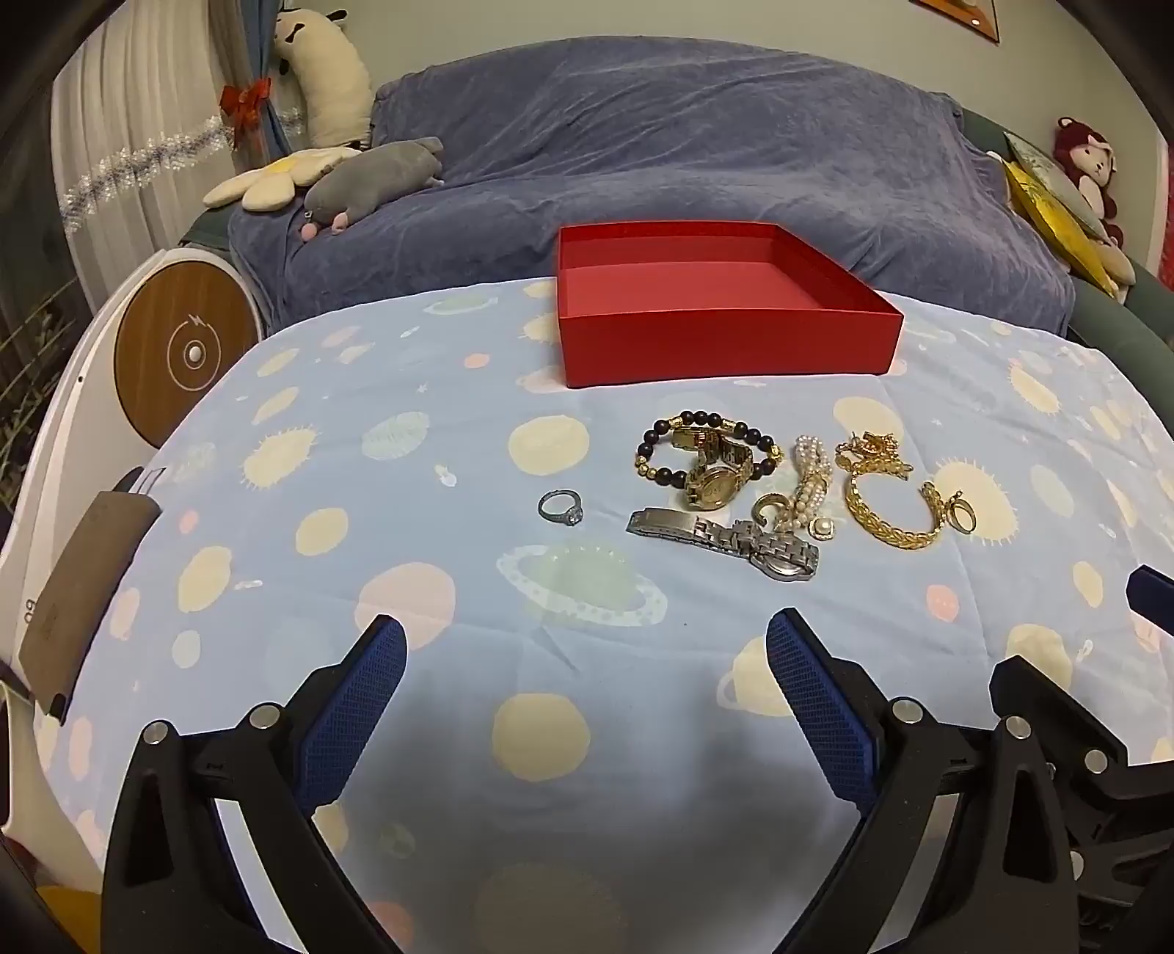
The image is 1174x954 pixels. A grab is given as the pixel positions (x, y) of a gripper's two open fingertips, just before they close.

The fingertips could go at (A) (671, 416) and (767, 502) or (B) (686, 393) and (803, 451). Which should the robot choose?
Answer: A

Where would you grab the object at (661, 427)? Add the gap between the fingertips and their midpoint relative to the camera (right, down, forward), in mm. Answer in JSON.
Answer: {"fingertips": [[656, 412], [782, 503]], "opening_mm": 90, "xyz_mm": [64, -20, 226]}

